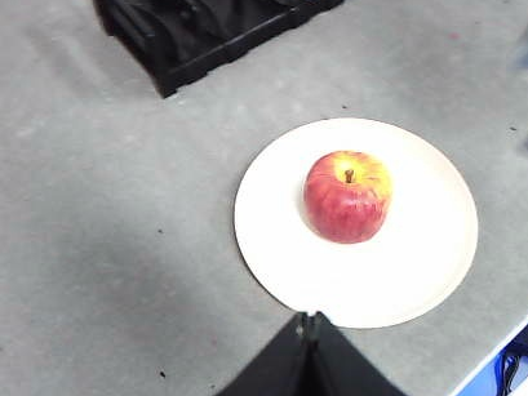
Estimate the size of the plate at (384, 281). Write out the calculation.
Physical size ~ 20.5 cm
Edges: (235, 223), (477, 223)
Size in the image = 477 - 235 = 242 px
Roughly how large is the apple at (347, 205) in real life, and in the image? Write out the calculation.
Physical size ~ 7.5 cm
Edges: (347, 151), (347, 243)
Size in the image = 243 - 151 = 92 px
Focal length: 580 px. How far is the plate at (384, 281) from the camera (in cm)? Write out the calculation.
Depth = focal length * physical size / size in the image = 580 * 20.5 / 242 = 49.1 cm
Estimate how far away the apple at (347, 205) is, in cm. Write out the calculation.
Depth = focal length * physical size / size in the image = 580 * 7.5 / 92 = 47.3 cm
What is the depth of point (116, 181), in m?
0.521
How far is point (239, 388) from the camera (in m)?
0.094
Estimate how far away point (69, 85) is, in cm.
57.5
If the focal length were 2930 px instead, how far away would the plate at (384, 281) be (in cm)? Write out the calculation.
Depth = focal length * physical size / size in the image = 2930 * 20.5 / 242 = 248.2 cm
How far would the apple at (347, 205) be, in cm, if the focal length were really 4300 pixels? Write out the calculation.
Depth = focal length * physical size / size in the image = 4300 * 7.5 / 92 = 350.5 cm
